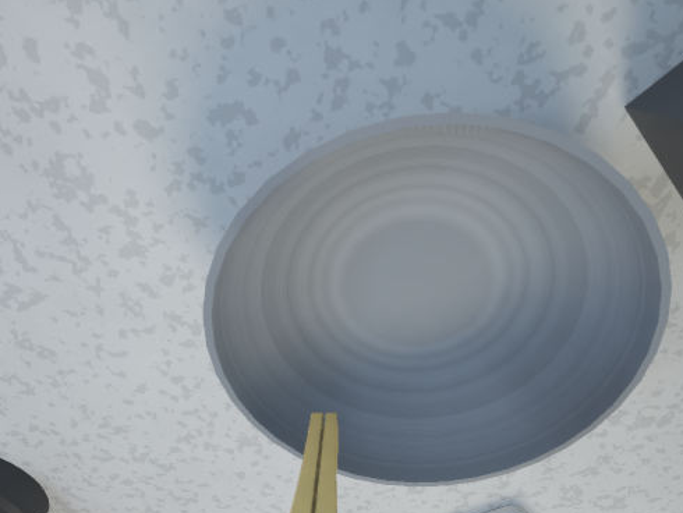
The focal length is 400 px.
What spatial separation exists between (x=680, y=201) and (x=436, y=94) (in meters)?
0.109

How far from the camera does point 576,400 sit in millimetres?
162

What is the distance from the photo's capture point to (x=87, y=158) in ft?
0.537

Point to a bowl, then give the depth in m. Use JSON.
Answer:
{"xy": [438, 297], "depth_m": 0.179}

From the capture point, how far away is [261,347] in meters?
0.171

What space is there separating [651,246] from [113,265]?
208 millimetres

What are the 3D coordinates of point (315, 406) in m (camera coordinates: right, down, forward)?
(-0.012, 0.069, 0.185)

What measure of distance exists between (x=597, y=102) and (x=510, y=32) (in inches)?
1.61

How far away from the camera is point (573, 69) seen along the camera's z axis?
0.138 m

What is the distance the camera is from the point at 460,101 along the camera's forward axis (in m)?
0.145

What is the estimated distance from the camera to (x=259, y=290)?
0.163m

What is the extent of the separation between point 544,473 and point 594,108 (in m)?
0.211

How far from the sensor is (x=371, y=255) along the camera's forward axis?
0.172 metres

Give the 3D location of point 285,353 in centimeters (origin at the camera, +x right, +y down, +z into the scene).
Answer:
(-2.5, 4.3, 18.0)

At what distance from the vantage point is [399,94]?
0.145 meters
